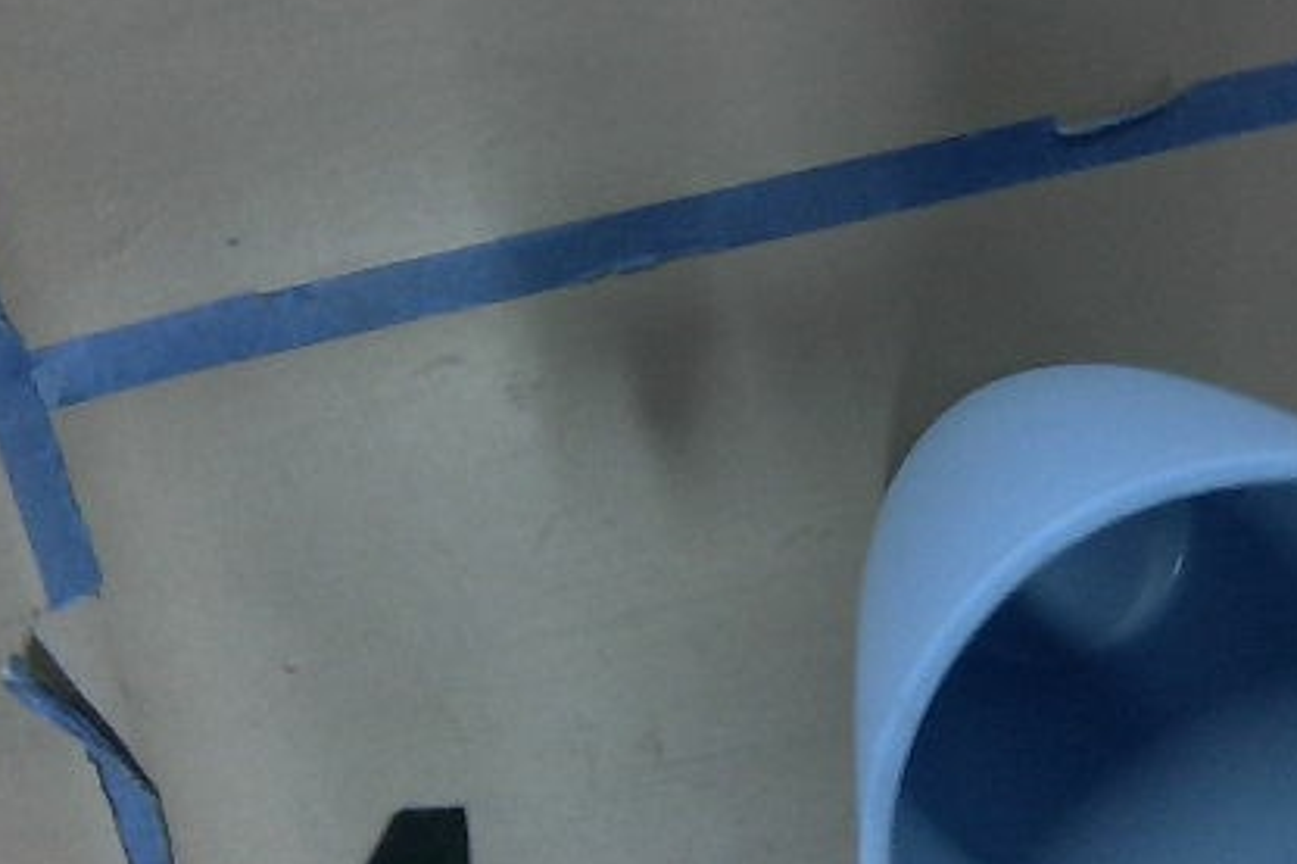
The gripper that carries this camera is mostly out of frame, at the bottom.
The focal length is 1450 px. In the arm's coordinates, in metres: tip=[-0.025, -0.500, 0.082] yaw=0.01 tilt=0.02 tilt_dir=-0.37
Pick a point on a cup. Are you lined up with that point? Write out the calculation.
Cup: pixel (1180, 622)
Spot straight below the gripper: (887, 848)
Error right in the picture ≈ 0.054 m
Error up in the picture ≈ 0.000 m
Picture right, in the arm's axes = (cos(yaw), sin(yaw)) = (cos(0.01), sin(0.01)) = (1.000, 0.010)
Picture up, in the arm's axes = (-sin(yaw), cos(yaw)) = (-0.010, 1.000)
Move = error right * picture right + error up * picture up = 0.054 * (1.000, 0.010) + 0.000 * (-0.010, 1.000) = (0.054, 0.001) m
Goal = tip + move = (-0.025, -0.500) + (0.054, 0.001) = (0.029, -0.499) m
Distance to move = sqrt(0.054^2 + 0.001^2) = 0.054 m
Lined up (within 0.02 m)? 0.054 >= 0.02, so no
